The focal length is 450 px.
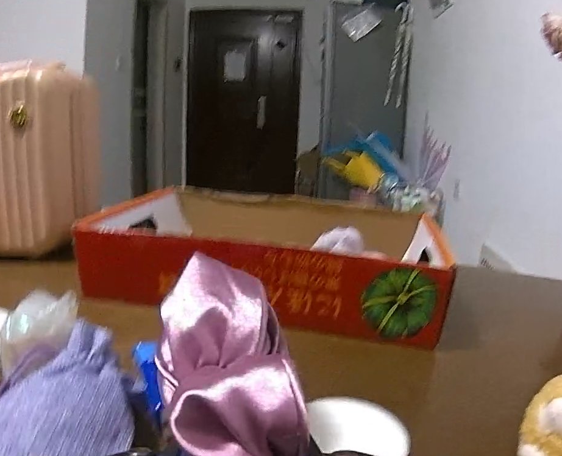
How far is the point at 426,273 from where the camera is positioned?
1.079 ft

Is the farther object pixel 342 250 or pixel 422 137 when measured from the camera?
pixel 422 137

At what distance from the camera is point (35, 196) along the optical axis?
18.59 inches

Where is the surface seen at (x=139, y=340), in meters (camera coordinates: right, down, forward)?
(-0.108, 0.084, 0.328)

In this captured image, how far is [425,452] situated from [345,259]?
0.156 meters

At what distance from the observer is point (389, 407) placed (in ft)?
0.869

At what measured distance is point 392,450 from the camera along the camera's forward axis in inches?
7.14

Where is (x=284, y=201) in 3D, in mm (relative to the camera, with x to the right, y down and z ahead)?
(5, -34, 572)

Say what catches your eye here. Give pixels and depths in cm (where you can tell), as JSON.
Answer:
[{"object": "lilac cloth pouch", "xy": [46, 416], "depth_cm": 17.2}, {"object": "shiny pink satin scrunchie", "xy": [235, 386], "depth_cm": 10.3}, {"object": "white round foam block", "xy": [356, 429], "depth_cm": 19.3}, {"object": "open red cardboard box", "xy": [266, 282]}]

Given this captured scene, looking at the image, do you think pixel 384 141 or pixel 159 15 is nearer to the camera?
pixel 384 141

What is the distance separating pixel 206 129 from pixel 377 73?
235.9 cm

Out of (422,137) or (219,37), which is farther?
(219,37)

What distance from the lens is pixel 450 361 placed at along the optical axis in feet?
1.074

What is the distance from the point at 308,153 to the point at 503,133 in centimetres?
314.6

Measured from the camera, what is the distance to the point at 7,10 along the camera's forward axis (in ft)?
7.852

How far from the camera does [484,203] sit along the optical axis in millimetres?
1500

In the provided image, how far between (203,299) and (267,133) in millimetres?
4728

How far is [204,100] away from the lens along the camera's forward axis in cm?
469.9
